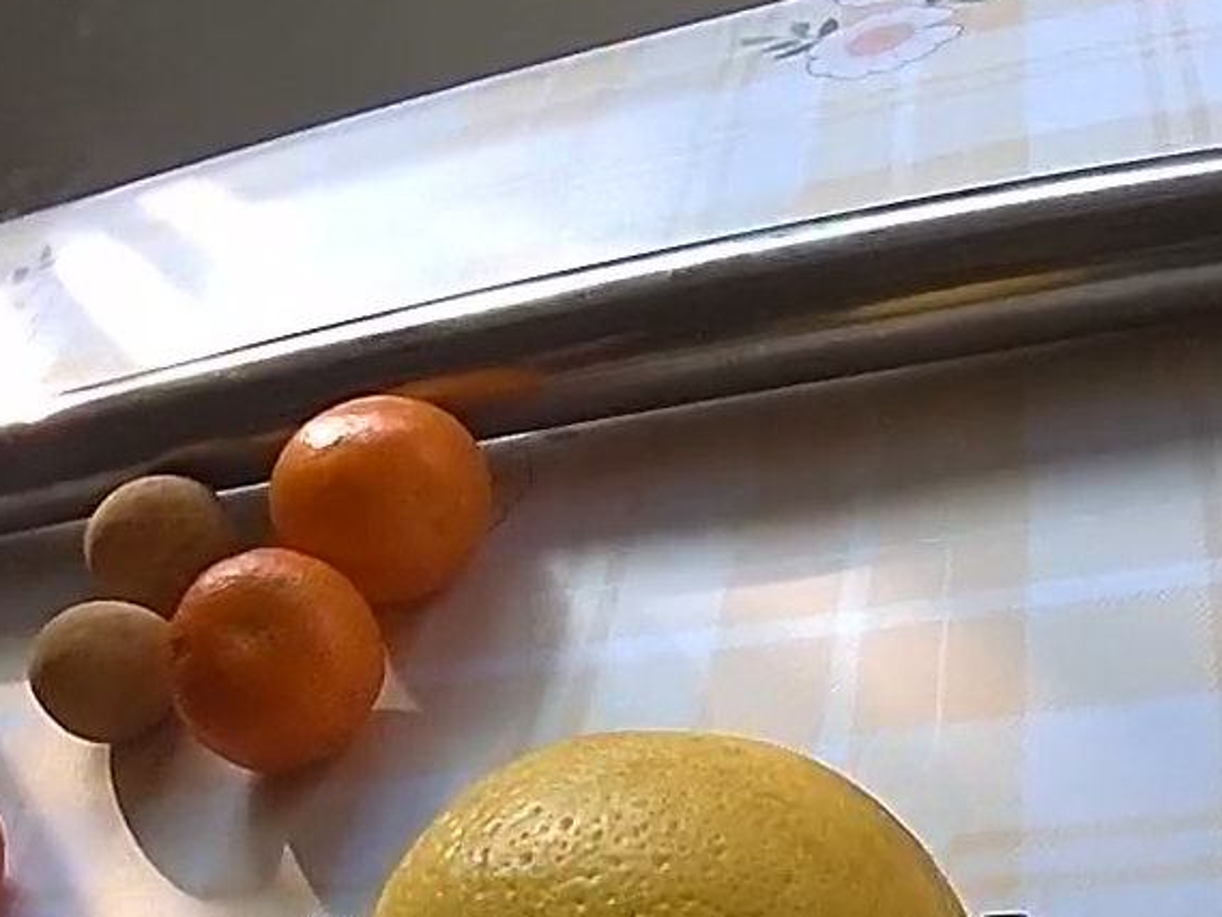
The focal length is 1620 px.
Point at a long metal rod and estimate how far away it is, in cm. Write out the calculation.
Location: (510, 381)
Opposite edges: (881, 206), (907, 365)
Apparent span = sqrt((907 - 881)^2 + (365 - 206)^2) = 161 px
Real span: about 2.9 cm
Distance from the camera = focal length * real span / apparent span = 1620 * 2.9 / 161 = 29.2 cm
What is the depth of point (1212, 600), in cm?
23.1
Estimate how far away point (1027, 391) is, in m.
0.279
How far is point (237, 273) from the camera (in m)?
0.441
